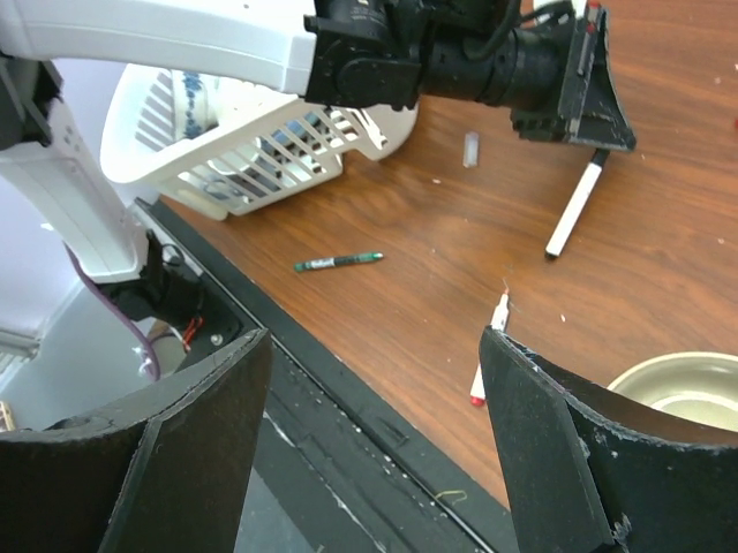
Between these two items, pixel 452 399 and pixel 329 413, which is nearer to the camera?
pixel 452 399

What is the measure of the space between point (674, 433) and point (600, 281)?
370 millimetres

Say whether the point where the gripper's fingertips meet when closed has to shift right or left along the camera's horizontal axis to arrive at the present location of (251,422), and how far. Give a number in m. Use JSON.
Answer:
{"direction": "left", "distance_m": 0.034}

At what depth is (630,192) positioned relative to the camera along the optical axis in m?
0.419

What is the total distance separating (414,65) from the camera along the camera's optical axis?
1.005 ft

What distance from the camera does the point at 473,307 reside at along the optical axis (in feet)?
1.468

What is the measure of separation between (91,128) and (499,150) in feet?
2.014

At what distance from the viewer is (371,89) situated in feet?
1.039

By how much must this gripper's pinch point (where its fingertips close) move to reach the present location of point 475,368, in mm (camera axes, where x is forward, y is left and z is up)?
(275, -93, -61)

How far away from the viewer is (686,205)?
1.289 feet

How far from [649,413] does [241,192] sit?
22.58 inches

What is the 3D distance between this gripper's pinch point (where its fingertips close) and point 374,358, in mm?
332

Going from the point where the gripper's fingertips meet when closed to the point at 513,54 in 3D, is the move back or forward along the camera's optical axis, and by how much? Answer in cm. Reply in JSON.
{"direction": "forward", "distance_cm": 18.5}

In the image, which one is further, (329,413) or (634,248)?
(329,413)

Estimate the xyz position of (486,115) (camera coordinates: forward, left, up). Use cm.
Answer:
(52.6, -12.6, 19.6)

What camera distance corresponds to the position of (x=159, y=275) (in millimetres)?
531

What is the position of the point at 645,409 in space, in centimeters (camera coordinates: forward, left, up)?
(8.4, -5.0, -2.4)

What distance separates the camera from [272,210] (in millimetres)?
631

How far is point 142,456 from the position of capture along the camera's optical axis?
0.069m

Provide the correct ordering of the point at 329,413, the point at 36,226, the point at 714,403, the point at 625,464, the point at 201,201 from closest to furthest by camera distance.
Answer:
1. the point at 625,464
2. the point at 714,403
3. the point at 329,413
4. the point at 201,201
5. the point at 36,226

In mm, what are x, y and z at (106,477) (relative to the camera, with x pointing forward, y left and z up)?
(60, 36, -26)

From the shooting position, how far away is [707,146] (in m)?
0.403

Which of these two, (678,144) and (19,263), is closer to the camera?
(678,144)

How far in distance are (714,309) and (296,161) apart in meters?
0.438

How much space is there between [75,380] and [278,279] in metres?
0.386

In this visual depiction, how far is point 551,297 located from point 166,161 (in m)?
0.428

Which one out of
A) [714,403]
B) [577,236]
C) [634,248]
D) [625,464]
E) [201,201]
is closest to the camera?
[625,464]
